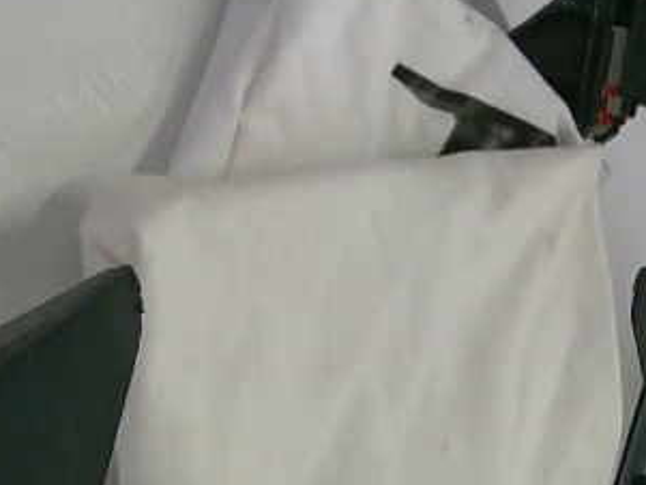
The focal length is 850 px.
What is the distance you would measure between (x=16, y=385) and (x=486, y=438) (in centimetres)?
28.5

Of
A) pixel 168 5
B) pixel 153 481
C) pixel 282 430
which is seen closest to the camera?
pixel 153 481

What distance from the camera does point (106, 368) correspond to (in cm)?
13.5

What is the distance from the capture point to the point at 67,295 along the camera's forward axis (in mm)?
133

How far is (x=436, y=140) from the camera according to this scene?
36.9cm

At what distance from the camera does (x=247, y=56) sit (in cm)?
32.4

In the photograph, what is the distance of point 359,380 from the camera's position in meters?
0.317

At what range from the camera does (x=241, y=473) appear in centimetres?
28.1

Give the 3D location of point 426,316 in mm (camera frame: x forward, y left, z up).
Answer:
(339, -42, -29)

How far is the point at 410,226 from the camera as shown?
0.333 metres

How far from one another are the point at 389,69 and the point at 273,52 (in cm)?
5.4

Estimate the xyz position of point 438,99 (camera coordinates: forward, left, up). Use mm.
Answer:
(366, -51, 63)

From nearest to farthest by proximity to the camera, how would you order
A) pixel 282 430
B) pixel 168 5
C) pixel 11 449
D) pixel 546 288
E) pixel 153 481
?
pixel 11 449 < pixel 153 481 < pixel 282 430 < pixel 168 5 < pixel 546 288

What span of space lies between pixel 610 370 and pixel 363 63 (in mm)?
196

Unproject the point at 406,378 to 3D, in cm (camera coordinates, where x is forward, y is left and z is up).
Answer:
(33.3, -3.3, -5.3)

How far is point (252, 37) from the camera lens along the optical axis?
1.076ft

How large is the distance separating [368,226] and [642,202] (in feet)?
1.408

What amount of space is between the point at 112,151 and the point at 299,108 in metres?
0.072

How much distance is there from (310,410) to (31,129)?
0.448 feet

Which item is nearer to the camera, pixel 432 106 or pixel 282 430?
pixel 282 430

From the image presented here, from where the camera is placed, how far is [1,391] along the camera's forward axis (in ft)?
0.332

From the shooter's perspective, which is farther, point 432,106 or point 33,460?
point 432,106
